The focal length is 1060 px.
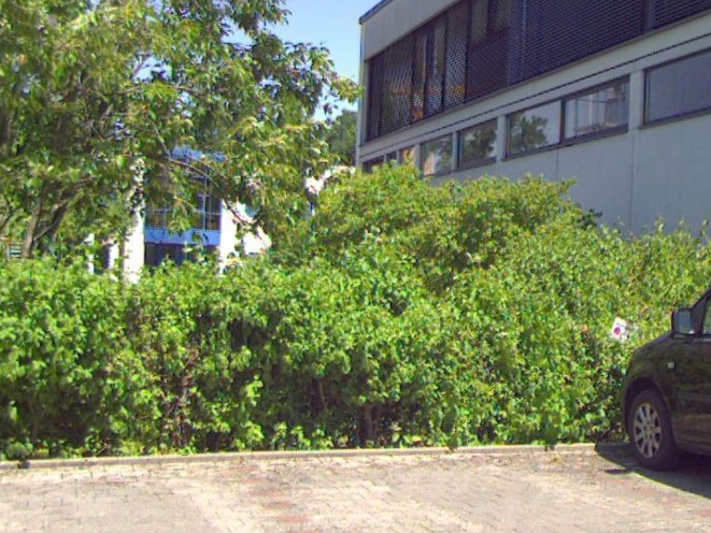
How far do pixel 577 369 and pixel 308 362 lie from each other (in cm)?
262

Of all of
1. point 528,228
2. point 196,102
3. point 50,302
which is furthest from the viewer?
point 528,228

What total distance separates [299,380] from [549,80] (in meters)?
13.3

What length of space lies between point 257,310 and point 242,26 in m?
5.59

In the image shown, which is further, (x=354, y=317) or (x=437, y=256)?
(x=437, y=256)

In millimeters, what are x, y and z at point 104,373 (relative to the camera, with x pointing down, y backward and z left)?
(784, -8131, 1892)

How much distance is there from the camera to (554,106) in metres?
20.5

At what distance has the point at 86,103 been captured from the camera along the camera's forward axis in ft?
35.5

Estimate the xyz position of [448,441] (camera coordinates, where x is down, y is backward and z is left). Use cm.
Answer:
(137, -864, -77)

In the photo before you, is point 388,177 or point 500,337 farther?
point 388,177

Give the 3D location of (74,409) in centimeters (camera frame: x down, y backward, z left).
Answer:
(106, -824, 214)

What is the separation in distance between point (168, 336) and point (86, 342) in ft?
2.17

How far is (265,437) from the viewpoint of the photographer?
28.7 feet

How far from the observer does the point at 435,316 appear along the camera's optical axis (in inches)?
371

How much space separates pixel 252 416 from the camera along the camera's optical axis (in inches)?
338

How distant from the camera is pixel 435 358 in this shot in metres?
9.08

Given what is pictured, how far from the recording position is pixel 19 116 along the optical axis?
10.7 m

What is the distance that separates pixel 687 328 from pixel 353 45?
27793 millimetres

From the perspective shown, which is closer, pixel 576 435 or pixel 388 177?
pixel 576 435

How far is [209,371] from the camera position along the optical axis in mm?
8355

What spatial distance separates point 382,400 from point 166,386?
185 cm

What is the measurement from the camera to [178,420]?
8611 mm

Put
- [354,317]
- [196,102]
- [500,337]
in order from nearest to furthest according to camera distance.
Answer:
[354,317]
[500,337]
[196,102]
